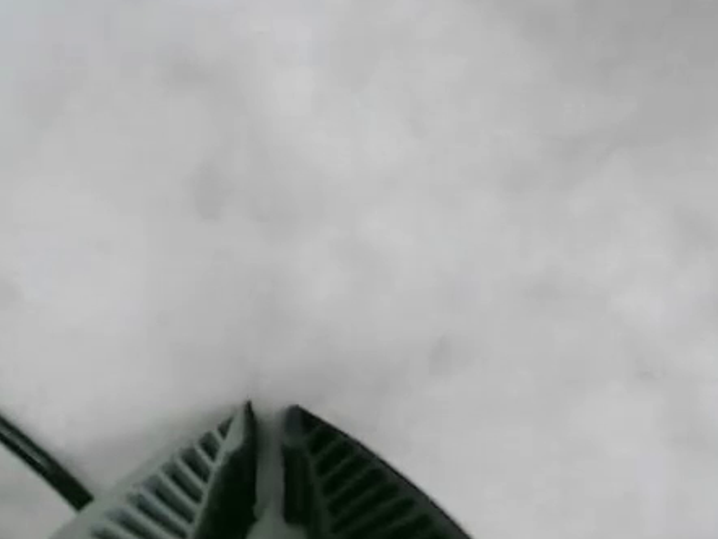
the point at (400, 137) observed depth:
129 millimetres
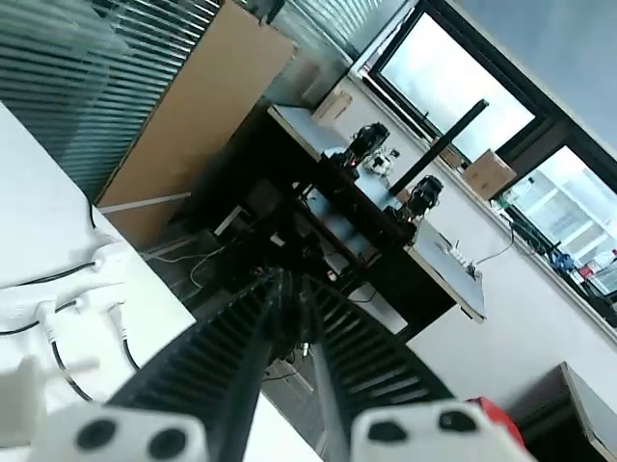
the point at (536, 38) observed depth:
2220 millimetres
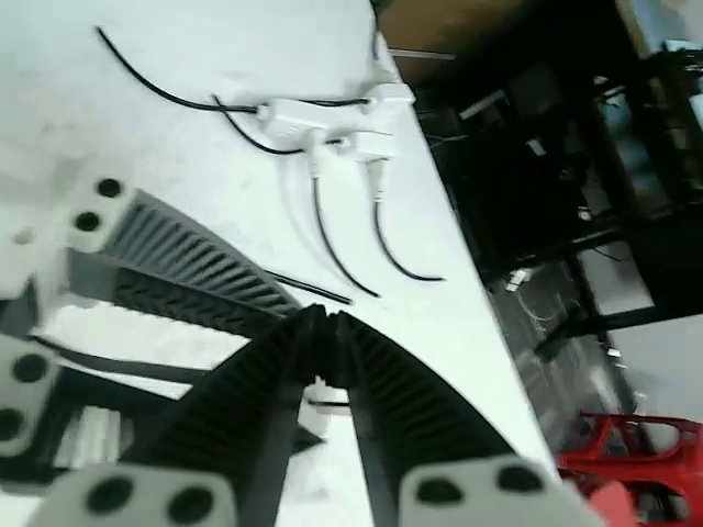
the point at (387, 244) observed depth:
484 millimetres
